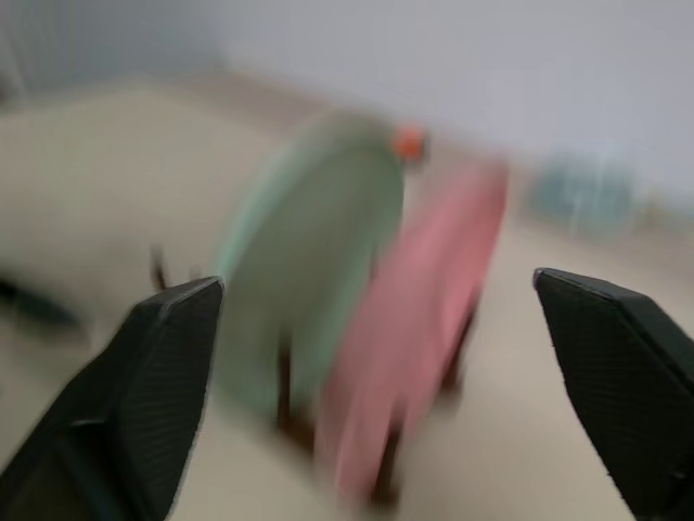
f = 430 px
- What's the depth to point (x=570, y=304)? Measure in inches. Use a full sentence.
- The camera sees point (x=570, y=304) at a depth of 3.4 inches.
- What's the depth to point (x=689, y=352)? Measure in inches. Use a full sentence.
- The camera sees point (x=689, y=352) at a depth of 2.4 inches.
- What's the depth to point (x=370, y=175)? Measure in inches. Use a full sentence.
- The camera sees point (x=370, y=175) at a depth of 10.2 inches.
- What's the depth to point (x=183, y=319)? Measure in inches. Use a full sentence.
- The camera sees point (x=183, y=319) at a depth of 3.0 inches.
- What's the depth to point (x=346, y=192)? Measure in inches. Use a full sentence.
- The camera sees point (x=346, y=192) at a depth of 9.6 inches.
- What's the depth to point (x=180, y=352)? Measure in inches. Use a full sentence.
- The camera sees point (x=180, y=352) at a depth of 3.0 inches.
